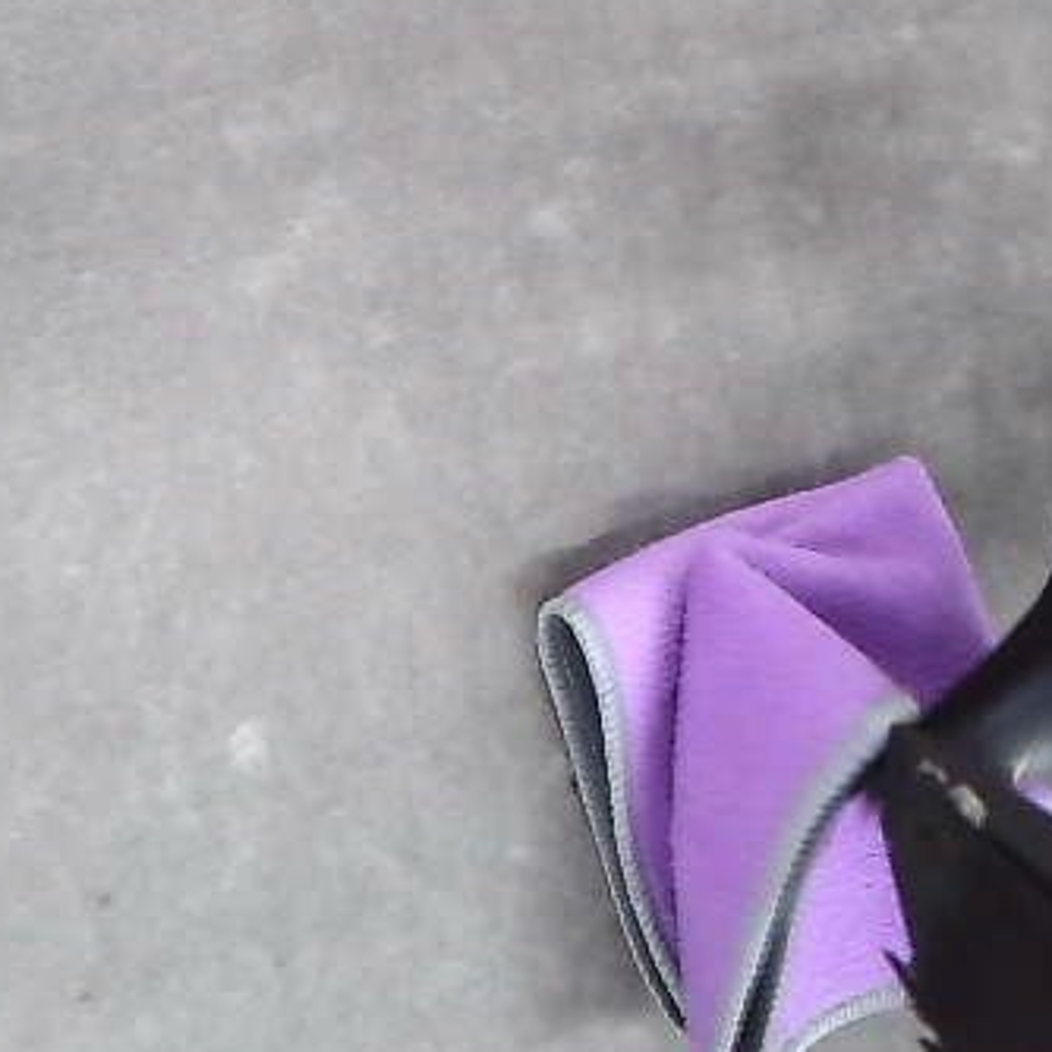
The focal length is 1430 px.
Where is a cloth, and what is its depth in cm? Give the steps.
Location: (735, 666)
Edge pixels: (726, 517), (874, 1009)
Apparent span = √((874 - 726)² + (1009 - 517)²) = 514 px
Actual span ≈ 11.8 cm
Depth = focal length × actual span / apparent span = 1430 × 11.8 / 514 = 32.8 cm
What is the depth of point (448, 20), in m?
0.354
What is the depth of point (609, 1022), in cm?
34.1
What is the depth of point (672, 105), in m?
0.371
